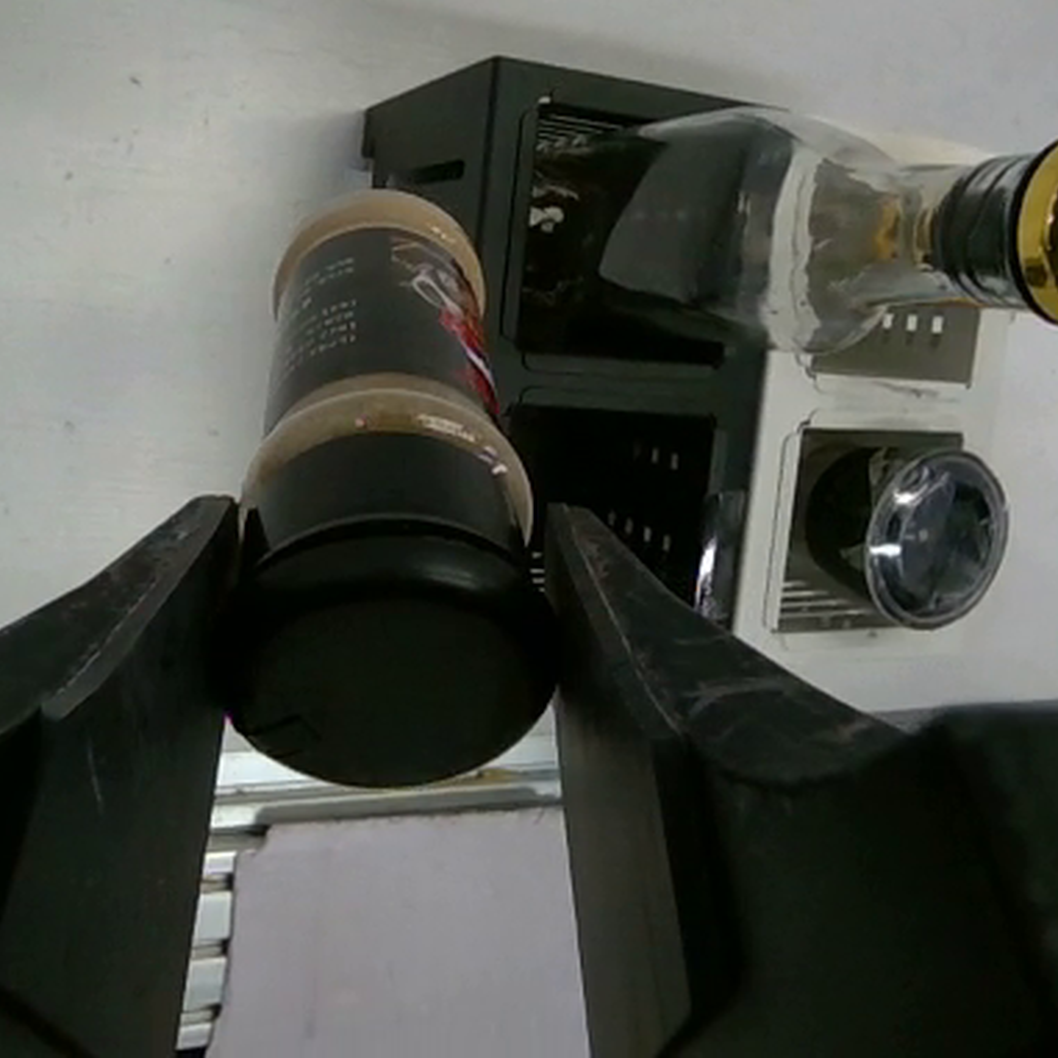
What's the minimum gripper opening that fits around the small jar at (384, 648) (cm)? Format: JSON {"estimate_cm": 3.6}
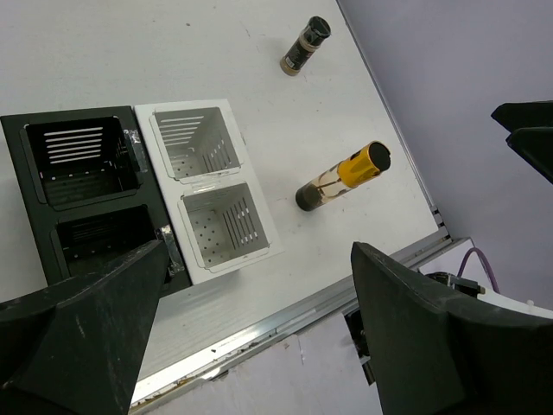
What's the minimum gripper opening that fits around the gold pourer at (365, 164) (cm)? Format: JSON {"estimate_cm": 4.0}
